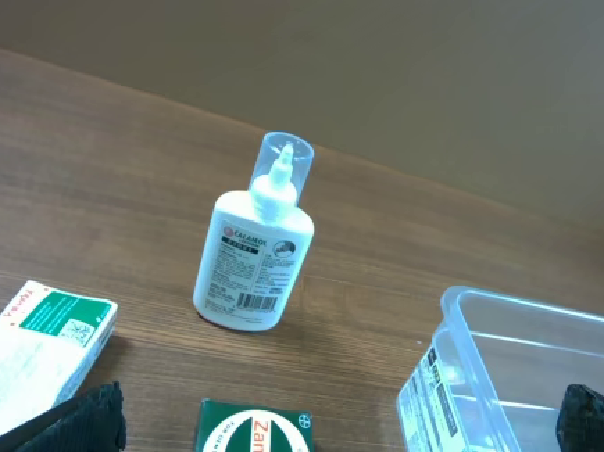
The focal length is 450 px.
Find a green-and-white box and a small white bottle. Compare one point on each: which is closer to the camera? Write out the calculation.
Green-and-white box: pixel (17, 350), depth ~ 21.9 cm
Small white bottle: pixel (249, 254), depth ~ 27.2 cm
Depths: 21.9 < 27.2
Closer to the camera: green-and-white box
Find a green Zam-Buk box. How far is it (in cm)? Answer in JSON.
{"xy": [257, 448], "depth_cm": 22.5}
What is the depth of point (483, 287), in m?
0.483
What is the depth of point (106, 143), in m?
0.429
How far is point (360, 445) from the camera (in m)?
0.280
